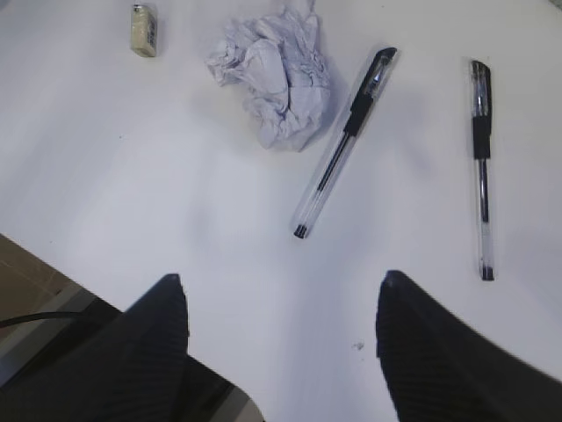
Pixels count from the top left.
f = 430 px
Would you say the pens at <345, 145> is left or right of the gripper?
Right, that's it.

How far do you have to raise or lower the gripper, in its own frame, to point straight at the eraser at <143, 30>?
The gripper should go 51 mm up.

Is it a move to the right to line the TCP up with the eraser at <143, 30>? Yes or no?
No

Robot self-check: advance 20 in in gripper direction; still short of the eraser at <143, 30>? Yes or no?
No

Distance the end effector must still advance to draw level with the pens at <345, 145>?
201 mm along the approach axis.

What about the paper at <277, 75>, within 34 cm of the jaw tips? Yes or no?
Yes

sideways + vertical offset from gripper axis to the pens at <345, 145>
The alignment correction needed for the pens at <345, 145> in the gripper's own frame is 53 mm right and 25 mm down.

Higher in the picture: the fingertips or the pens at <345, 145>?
In the picture, the pens at <345, 145> appears higher than the fingertips.

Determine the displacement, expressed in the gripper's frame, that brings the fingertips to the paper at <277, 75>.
Go 3 mm right, 27 mm up and 189 mm forward.

